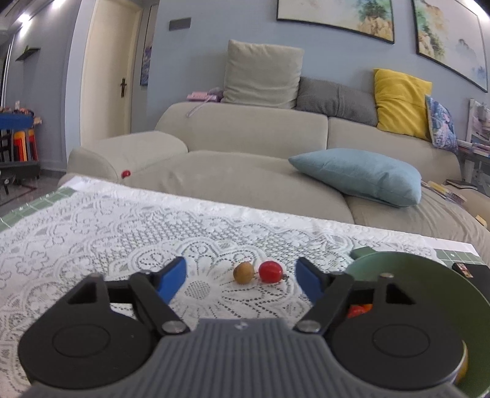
### What displacement of the brown fruit at (244, 272), in camera-frame left/right, up/down and forward/back, would make it coincide with the red fruit at (269, 270)?
right by 1.2 inches; up by 0.1 inches; forward by 0.2 inches

### Is the width of the red fruit at (269, 270) under 0.6 inches? Reply YES or NO.
NO

### From this view, does the brown fruit at (244, 272) appear wider than 2 inches? Reply YES or NO.
NO

